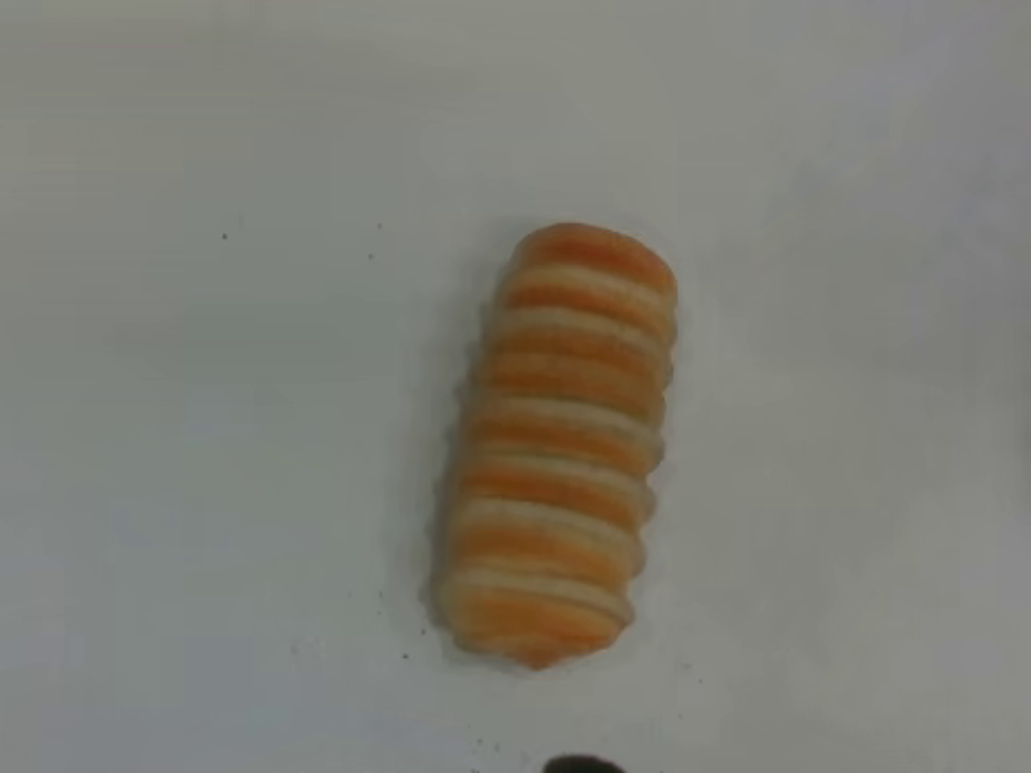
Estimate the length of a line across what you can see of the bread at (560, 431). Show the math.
Real size: about 14.7 cm
Opposite edges: (518, 663), (598, 229)
Size in the image = sqrt((598 - 518)^2 + (663 - 229)^2) = 441 px
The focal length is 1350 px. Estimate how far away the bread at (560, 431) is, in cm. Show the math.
Depth = focal length * real size / size in the image = 1350 * 14.7 / 441 = 45.0 cm
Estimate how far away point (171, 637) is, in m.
0.422
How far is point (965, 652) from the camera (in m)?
0.456
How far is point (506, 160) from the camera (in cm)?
48.6
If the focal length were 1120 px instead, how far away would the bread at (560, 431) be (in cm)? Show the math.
Depth = focal length * real size / size in the image = 1120 * 14.7 / 441 = 37.3 cm
